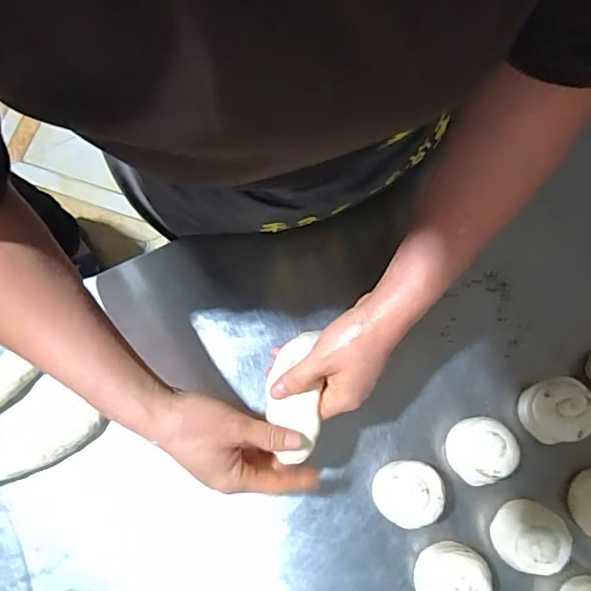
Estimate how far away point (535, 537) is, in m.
0.429
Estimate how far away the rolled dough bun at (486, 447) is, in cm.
47.2
